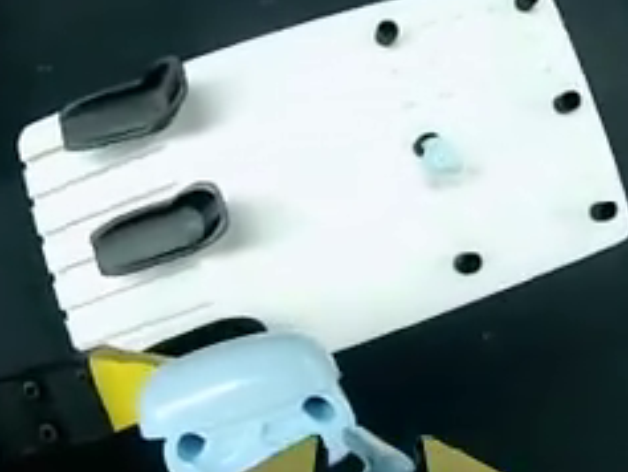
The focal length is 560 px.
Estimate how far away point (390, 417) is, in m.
0.27
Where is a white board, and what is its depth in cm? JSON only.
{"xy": [300, 120], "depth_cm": 26.6}
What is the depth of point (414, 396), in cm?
27.6
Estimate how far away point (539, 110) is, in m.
0.28
